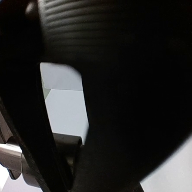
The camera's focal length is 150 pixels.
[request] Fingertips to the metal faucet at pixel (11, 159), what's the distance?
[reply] roughly 0.066 meters
